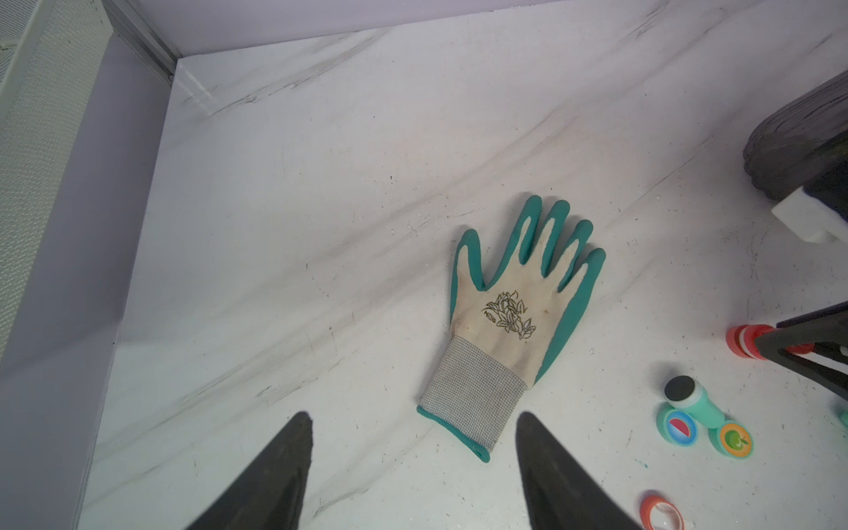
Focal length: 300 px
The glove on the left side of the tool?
no
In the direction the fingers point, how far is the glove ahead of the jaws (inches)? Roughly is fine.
6
